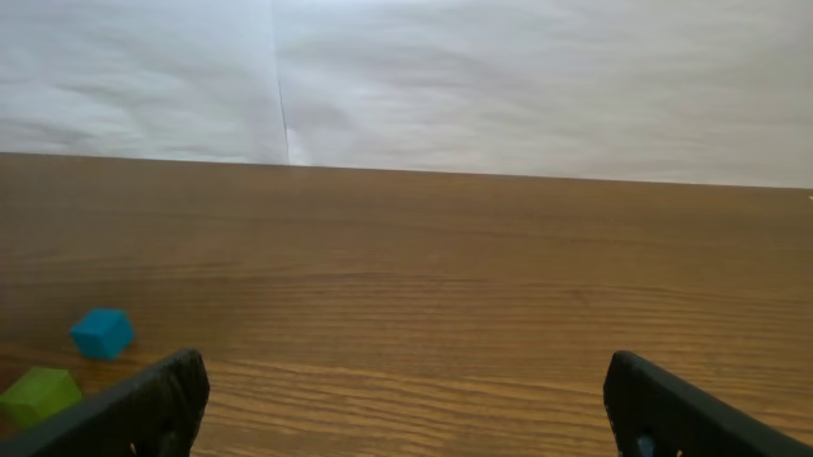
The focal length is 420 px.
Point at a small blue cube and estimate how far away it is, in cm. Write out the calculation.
Location: (103, 333)
Opposite edges: (84, 315), (122, 352)
Size in the image = √((122 - 84)² + (352 - 315)²) = 53 px
Real size ≈ 4.0 cm
Depth = focal length · real size / size in the image = 420 · 4.0 / 53 = 31.7 cm
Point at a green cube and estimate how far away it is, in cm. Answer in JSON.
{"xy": [37, 394], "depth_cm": 25.8}
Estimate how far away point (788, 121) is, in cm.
54.7
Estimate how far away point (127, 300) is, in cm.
37.5
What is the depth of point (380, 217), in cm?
51.2
